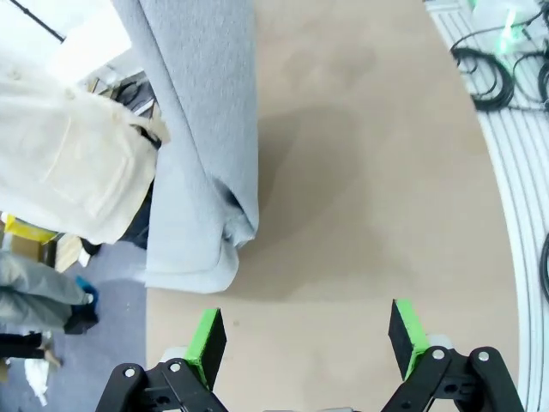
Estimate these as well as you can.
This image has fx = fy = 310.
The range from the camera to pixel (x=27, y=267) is 54.6 inches.
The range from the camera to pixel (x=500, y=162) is 18.9 inches.
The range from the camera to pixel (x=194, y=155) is 7.6 inches.
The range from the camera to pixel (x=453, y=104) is 16.0 inches.
